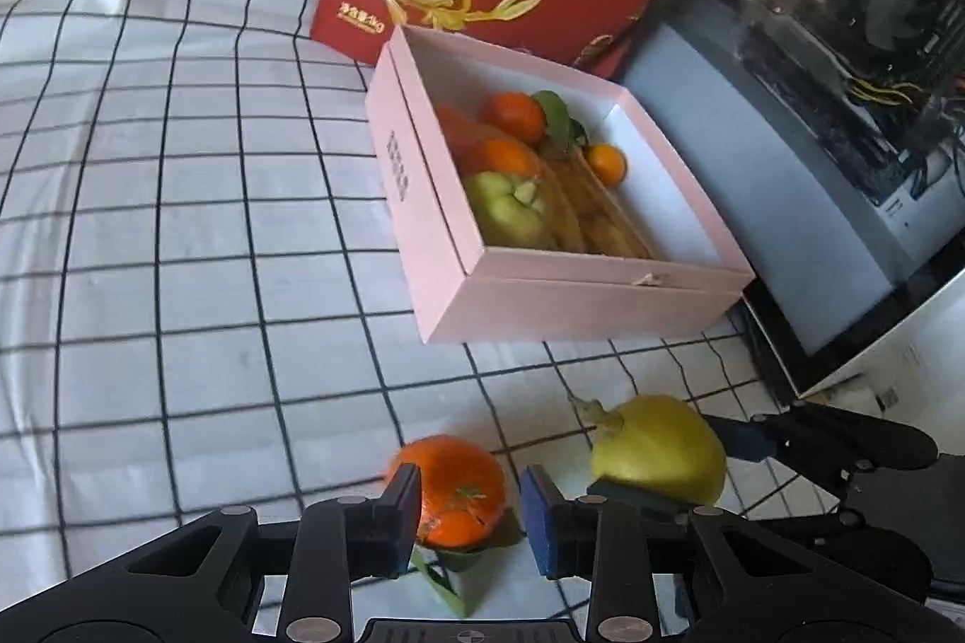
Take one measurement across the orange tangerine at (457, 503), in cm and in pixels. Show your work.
Physical span ~ 4.5 cm
Endpoints: (423, 439), (481, 546)
Span in the image = sqrt((481 - 423)**2 + (546 - 439)**2) = 122 px
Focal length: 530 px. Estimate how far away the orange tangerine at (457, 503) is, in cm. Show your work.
Distance = focal length * physical span / span in the image = 530 * 4.5 / 122 = 19.5 cm
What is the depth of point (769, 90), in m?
0.414
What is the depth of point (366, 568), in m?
0.094
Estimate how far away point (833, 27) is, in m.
0.285
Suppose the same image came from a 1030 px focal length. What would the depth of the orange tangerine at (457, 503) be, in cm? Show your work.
Distance = focal length * physical span / span in the image = 1030 * 4.5 / 122 = 38.0 cm
